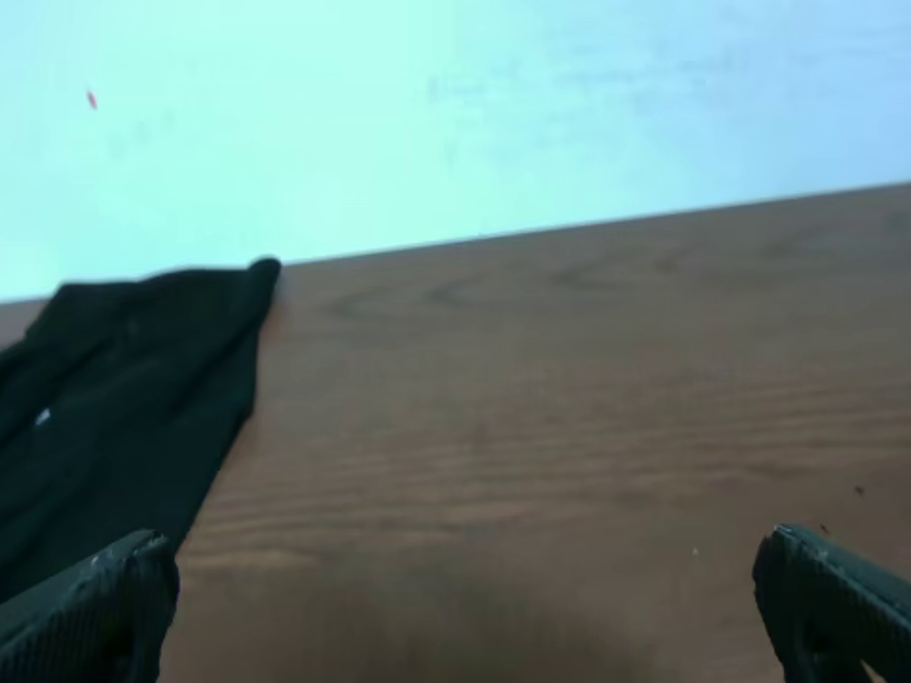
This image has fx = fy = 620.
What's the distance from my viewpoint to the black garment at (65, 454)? 0.374 m
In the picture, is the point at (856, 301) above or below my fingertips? Above
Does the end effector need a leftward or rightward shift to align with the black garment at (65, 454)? Left
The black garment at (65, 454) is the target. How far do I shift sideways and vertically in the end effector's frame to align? 0.246 m left; 0.154 m down
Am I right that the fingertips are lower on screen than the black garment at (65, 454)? Yes
